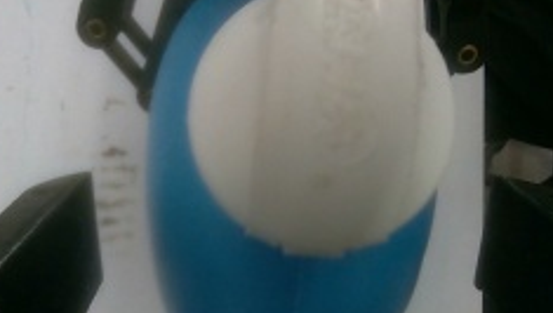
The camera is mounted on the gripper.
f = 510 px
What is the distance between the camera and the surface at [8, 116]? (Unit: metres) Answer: About 0.333 metres
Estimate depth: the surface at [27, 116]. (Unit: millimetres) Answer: About 333 millimetres
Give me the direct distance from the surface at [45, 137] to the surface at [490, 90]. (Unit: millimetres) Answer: About 397 millimetres
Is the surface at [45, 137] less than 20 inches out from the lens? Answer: Yes
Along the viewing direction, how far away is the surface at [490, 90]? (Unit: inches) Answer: About 19.8 inches
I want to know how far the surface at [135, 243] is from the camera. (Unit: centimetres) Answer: About 32.4 centimetres
